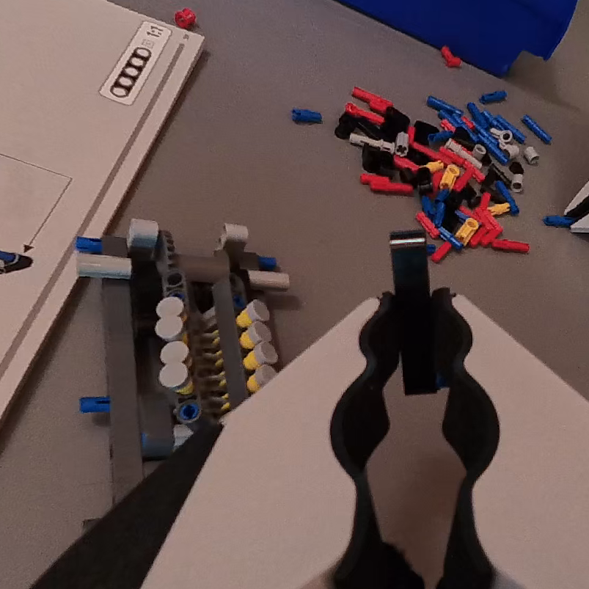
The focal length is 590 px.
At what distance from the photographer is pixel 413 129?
13.63 inches

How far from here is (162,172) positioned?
27.8 centimetres

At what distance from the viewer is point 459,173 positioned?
326 millimetres

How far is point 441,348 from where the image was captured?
12.8 cm

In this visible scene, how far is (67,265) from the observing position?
0.23m

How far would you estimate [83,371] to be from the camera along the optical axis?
213 mm

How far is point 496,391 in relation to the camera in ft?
0.32

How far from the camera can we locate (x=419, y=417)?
0.754 ft
